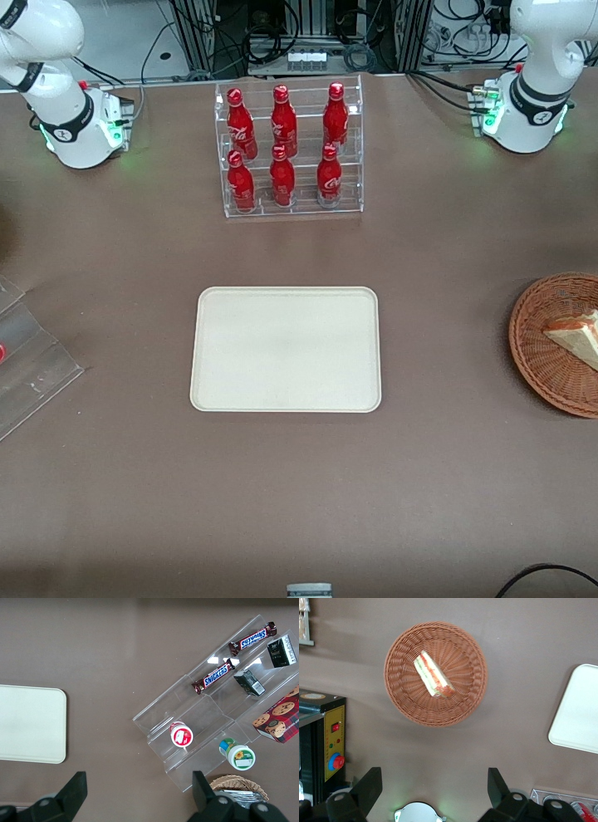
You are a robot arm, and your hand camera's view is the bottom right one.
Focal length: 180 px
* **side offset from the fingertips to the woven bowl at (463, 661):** 5.5 cm right.
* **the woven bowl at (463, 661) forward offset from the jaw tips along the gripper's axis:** 39.7 cm.
